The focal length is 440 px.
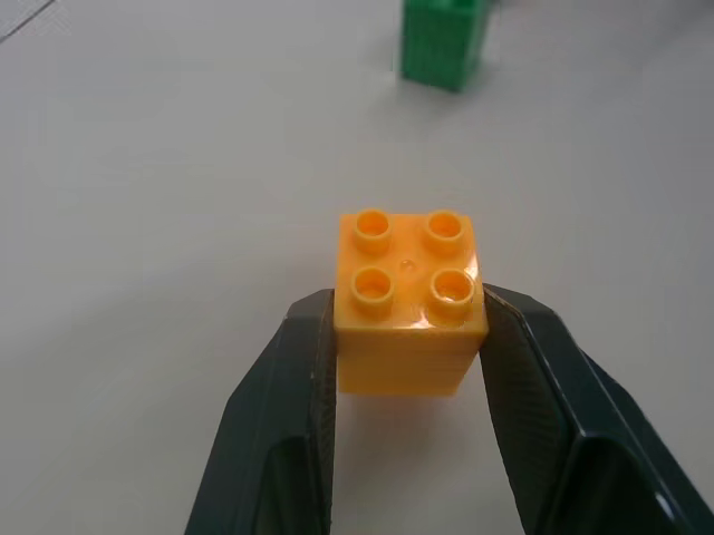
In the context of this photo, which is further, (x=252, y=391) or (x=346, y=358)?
(x=346, y=358)

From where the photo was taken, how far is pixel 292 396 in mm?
64

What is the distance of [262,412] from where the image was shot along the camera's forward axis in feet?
0.21

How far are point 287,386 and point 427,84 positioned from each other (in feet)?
0.55

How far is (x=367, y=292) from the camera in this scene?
9.1 centimetres

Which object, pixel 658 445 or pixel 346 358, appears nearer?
pixel 658 445

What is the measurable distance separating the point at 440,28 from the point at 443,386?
0.14 m

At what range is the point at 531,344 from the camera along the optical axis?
0.227 feet

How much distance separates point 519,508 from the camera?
0.242 ft

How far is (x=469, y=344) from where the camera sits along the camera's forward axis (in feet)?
0.30

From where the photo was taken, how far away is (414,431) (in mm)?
100

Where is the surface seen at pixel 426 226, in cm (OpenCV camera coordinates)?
(1.5, -0.9, 9.5)

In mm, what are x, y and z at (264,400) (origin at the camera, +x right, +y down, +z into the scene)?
(-13, 19, 64)

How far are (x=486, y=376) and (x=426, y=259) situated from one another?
0.03 metres

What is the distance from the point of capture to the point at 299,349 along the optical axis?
0.07 m

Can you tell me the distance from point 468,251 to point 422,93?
0.12 meters

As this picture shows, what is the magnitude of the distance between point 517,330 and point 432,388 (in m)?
0.04

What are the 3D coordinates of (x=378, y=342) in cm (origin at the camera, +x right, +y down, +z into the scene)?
(0.4, 1.5, 9.1)

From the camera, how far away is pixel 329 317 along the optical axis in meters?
0.09

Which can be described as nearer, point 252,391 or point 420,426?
point 252,391
